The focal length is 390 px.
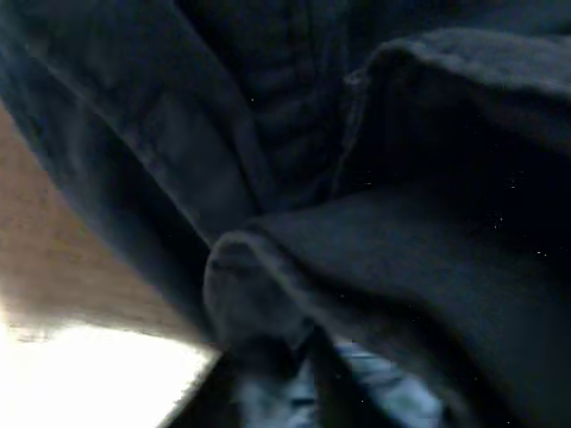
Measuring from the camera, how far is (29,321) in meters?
0.077

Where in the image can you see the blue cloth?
(466,178)

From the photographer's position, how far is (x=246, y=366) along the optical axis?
0.240ft

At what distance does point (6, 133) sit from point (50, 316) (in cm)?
3.8

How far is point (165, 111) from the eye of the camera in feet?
0.222

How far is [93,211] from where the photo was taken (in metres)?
0.069

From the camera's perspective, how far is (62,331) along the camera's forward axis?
3.16 inches

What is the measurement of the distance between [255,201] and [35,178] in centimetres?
4.0

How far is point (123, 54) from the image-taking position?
0.207ft

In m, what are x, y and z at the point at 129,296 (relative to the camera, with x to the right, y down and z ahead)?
(-0.034, 0.018, 0.082)

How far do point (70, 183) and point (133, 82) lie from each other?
0.021 m

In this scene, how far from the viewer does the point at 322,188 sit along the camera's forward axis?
0.081 metres

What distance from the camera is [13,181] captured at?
0.066m

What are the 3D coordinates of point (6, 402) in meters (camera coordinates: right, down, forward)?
(-0.061, 0.041, 0.082)
